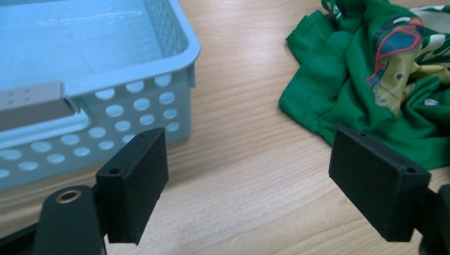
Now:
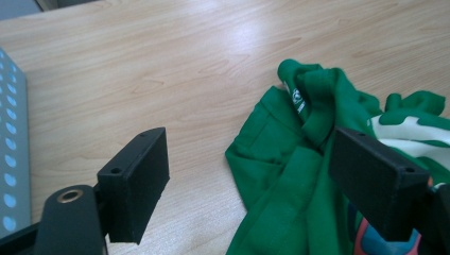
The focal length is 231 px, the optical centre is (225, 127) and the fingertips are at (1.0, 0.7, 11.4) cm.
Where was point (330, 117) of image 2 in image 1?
[360, 20]
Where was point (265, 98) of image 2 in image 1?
[311, 16]
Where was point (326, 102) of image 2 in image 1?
[358, 10]
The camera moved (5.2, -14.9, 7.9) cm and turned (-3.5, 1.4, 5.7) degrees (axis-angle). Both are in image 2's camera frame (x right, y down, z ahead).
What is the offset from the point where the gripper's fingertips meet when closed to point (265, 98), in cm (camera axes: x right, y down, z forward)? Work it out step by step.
In image 1: (311, 16)
Lens distortion: small
Corrected for the turn = (311, 16) rotated by (3.5, -1.4, -5.7) degrees = (295, -9)
Parallax in y = -9 - 98 = -107 px
Pixels from centre = -9 - 127 = -136 px
Depth = (focal length * move down - pixels from centre * move ahead) / parallax = (231 * (-14.9) - (-136) * 7.9) / (-107) = (-3441.9 - (-1074.4)) / (-107) = -2367.5 / (-107) = 22.1 cm
Right of the camera = (x - centre x) * depth / focal length = (265 - 225) * 22.1 / 231 = 3.8 cm
Down from the camera = (y - centre y) * depth / focal length = (98 - 127) * 22.1 / 231 = -2.8 cm
From the fingertips = (right, down, depth) - fingertips = (3.8, -2.8, 22.1) - (1.0, 0.7, 11.4) = (2.8, -3.5, 10.7) cm
Between the fingers? no
